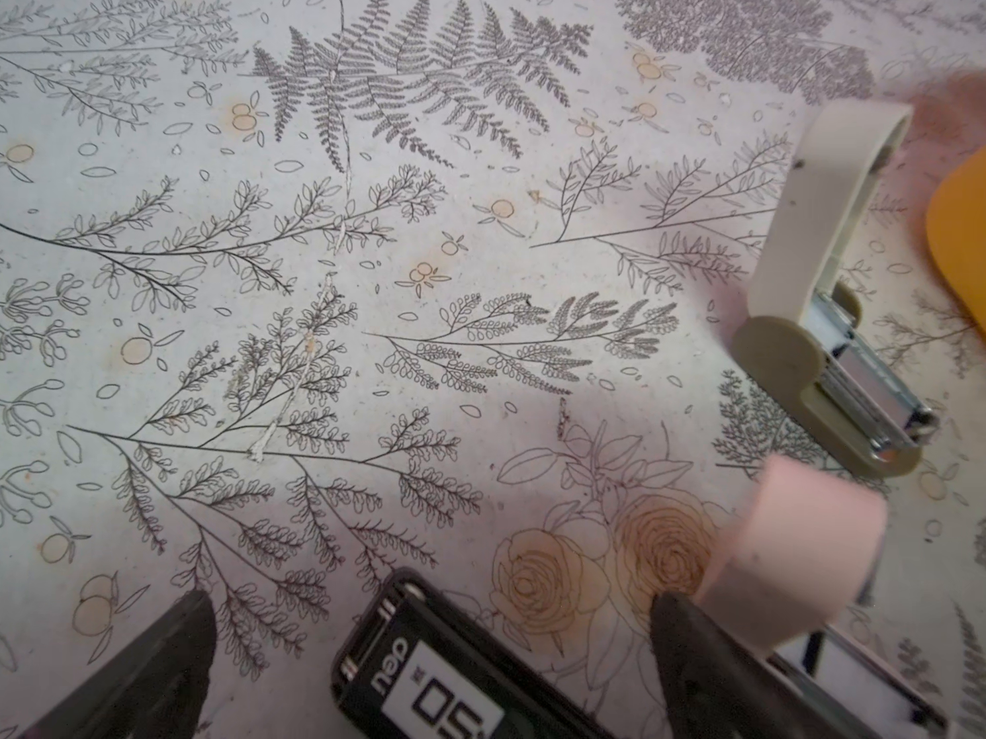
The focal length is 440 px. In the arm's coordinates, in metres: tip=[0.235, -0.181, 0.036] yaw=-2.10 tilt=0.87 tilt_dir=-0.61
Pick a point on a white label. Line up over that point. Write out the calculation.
White label: pixel (434, 704)
Spot straight below the gripper: (427, 612)
Error right in the image ≈ 0.002 m
Error up in the image ≈ -0.017 m
Image right, in the arm's axes = (cos(yaw), sin(yaw)) = (cos(-2.10), sin(-2.10)) = (-0.505, -0.863)
Image up, in the arm's axes = (-sin(yaw), cos(yaw)) = (0.863, -0.505)
Move = error right × image right + error up × image up = 0.002 × (-0.505, -0.863) + (-0.017) × (0.863, -0.505) = (-0.016, 0.007) m
Goal = tip + move = (0.235, -0.181) + (-0.016, 0.007) = (0.219, -0.174) m
Length of the move = √((-0.016)² + 0.007²) = 0.017 m
Lined up before the move (within 0.02 m)? 0.017 < 0.02, so yes
